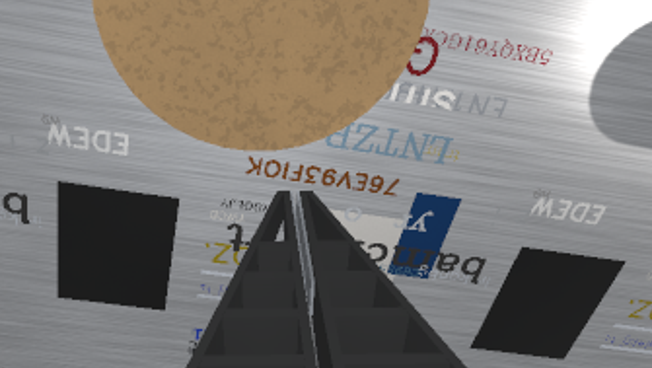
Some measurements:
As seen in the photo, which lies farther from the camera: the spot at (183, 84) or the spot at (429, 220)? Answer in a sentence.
Out of the spot at (183, 84) and the spot at (429, 220), the one further from the camera is the spot at (429, 220).
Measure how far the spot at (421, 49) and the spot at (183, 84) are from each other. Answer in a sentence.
The spot at (183, 84) lies at a distance from the spot at (421, 49) of about 0.073 m.
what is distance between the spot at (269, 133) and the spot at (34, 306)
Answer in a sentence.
The real-world distance between the spot at (269, 133) and the spot at (34, 306) is approximately 0.119 m.
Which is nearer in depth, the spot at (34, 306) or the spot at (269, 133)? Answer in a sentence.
Comparing the spot at (34, 306) with the spot at (269, 133), the nearer to the camera is the spot at (269, 133).
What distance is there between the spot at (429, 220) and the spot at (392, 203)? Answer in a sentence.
The vector from the spot at (429, 220) to the spot at (392, 203) has a length of 0.016 m.
